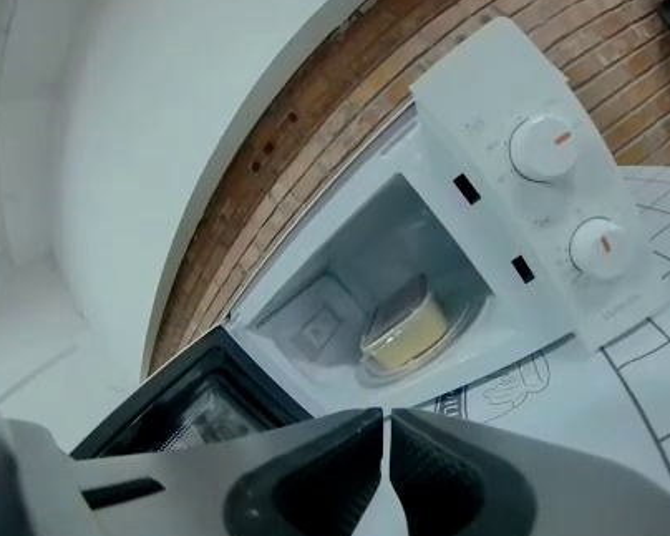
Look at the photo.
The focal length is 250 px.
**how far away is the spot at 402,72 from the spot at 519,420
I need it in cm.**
approx. 72cm

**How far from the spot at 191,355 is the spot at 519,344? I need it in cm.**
approx. 36cm

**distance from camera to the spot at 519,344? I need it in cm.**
approx. 18cm

